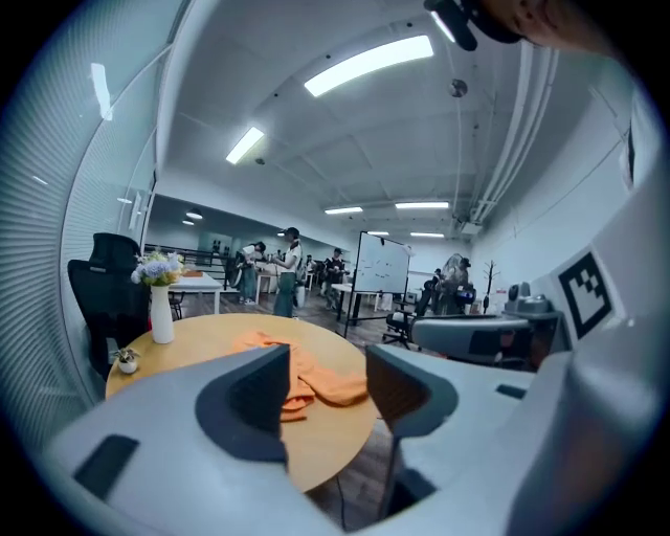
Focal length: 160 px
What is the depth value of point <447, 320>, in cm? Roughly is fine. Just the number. 10
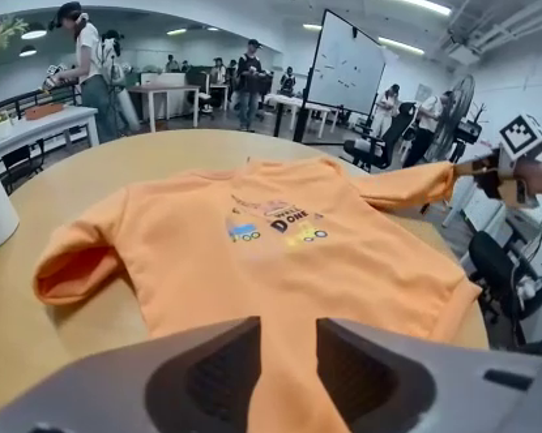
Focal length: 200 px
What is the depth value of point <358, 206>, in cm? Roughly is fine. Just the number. 33
